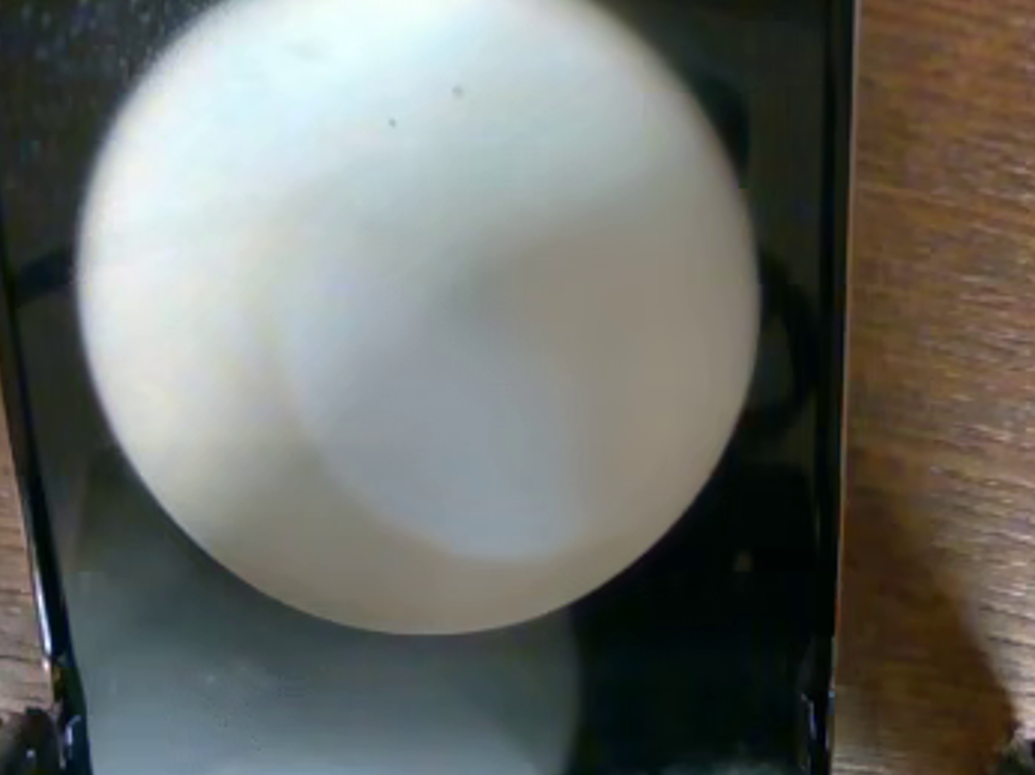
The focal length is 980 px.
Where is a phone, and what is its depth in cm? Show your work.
Pixel: (551, 773)
Opposite edges: (13, 439), (842, 439)
Size in pixels = 842 − 13 = 829 px
Real size ≈ 7.3 cm
Distance from the camera = focal length × real size ÷ size in pixels = 980 × 7.3 ÷ 829 = 8.6 cm
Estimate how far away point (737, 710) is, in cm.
9.1
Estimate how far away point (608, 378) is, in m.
0.081
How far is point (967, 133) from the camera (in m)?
0.087
